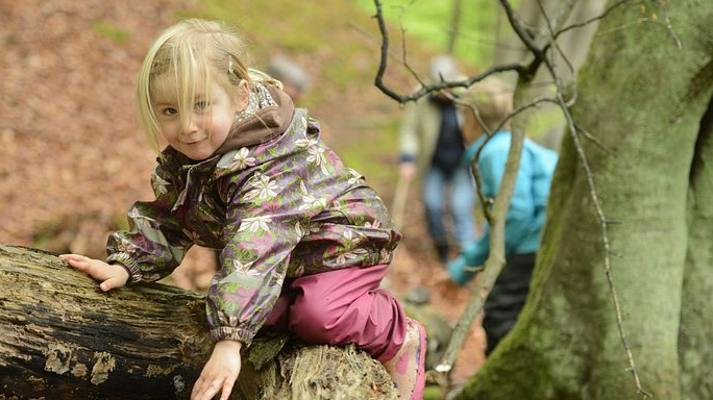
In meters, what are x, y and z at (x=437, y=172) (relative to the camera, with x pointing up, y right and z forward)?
(0.31, 0.92, 7.86)

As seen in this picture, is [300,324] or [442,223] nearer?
[300,324]

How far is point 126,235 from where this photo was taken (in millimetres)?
2430

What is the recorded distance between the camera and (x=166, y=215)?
248 cm

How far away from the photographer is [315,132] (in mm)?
2404

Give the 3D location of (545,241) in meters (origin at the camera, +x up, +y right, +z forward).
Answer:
(-0.23, 1.07, 3.93)

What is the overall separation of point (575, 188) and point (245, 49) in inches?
79.0

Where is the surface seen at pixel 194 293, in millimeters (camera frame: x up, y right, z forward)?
(-350, -609, 2608)

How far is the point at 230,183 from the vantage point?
7.15ft

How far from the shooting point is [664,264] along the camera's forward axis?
3.25 m

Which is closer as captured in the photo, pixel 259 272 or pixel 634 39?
pixel 259 272

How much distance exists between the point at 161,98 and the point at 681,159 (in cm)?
241

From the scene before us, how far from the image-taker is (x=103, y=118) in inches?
367

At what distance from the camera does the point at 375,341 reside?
240 cm

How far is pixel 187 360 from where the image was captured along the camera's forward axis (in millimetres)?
2414

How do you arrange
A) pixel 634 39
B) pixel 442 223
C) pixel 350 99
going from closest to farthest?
pixel 634 39
pixel 442 223
pixel 350 99

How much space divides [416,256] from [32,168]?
15.1ft

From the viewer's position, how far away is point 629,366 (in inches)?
127

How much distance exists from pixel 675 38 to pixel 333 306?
1.93 m

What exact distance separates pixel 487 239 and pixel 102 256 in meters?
3.09

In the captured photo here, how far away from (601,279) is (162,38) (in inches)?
92.3

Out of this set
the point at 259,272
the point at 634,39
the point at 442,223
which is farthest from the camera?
the point at 442,223

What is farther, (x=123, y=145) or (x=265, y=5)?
(x=265, y=5)
